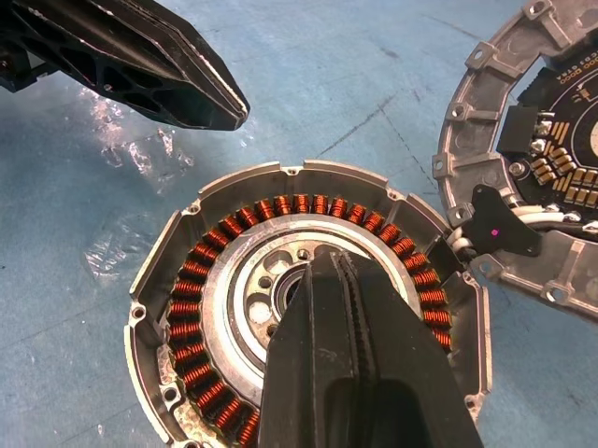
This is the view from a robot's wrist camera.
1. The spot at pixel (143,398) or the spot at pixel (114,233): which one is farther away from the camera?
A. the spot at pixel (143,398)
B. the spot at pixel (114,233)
B. the spot at pixel (114,233)
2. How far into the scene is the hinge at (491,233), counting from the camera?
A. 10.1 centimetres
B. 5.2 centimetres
A. 10.1 centimetres
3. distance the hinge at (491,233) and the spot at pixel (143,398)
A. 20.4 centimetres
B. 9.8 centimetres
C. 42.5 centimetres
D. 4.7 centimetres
B. 9.8 centimetres
